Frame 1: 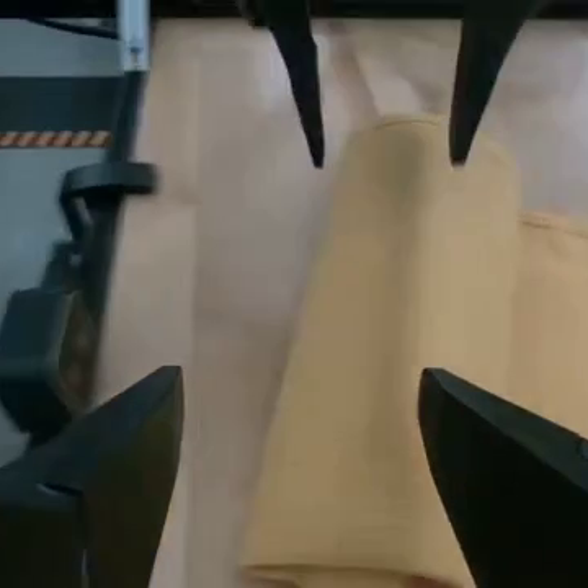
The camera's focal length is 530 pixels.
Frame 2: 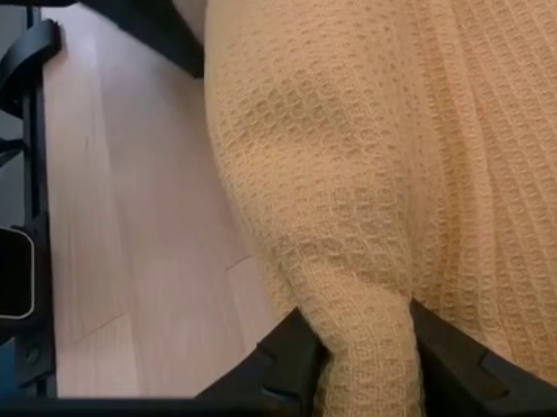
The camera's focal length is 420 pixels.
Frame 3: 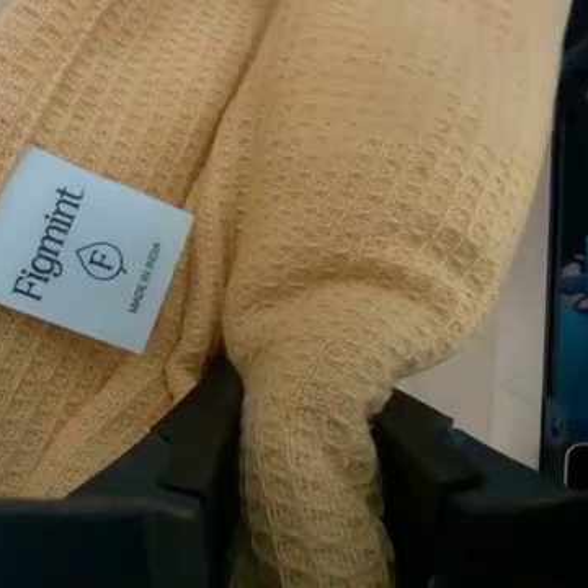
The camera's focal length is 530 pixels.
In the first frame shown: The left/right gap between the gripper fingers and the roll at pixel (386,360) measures 4.0 cm to the right.
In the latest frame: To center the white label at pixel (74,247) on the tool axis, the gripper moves 3.9 cm to the left and 3.1 cm up.
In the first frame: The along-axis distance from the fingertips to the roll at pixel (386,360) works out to 8.9 cm.
